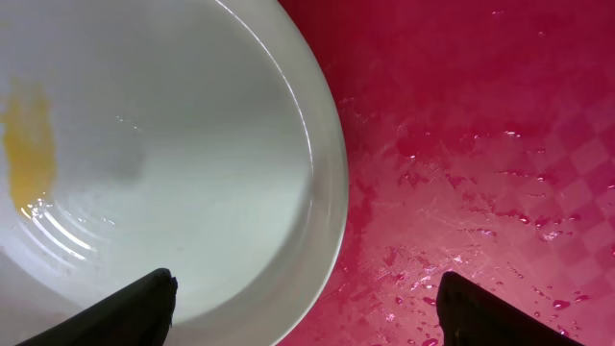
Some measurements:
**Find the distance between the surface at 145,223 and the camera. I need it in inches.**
About 5.5 in from the camera.

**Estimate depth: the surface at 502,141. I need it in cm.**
Approximately 12.7 cm.

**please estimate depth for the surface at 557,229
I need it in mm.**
Roughly 138 mm from the viewpoint.

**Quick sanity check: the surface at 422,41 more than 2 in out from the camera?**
Yes

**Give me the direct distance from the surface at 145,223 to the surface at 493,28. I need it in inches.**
Somewhere around 6.4 in.

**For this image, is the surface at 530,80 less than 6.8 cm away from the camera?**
No

